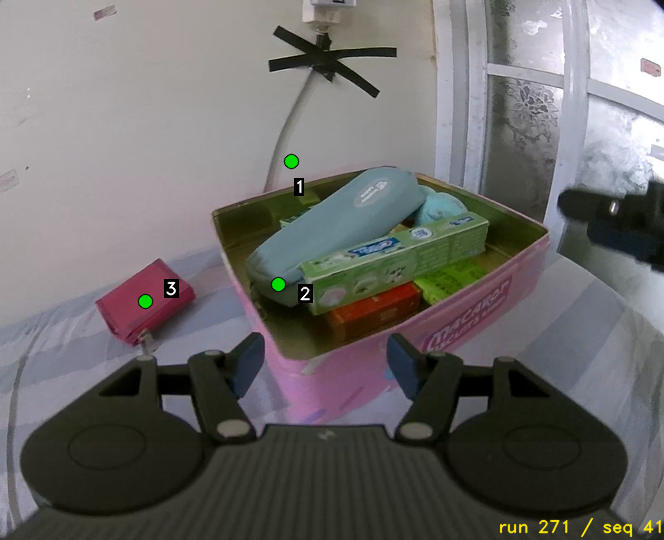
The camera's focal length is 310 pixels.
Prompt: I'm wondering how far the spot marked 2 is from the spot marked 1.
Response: roughly 252 millimetres

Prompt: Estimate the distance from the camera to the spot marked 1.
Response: I'd estimate 459 millimetres.

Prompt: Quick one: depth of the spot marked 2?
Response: Close to 282 millimetres.

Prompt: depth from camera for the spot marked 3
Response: It's roughly 288 millimetres from the lens.

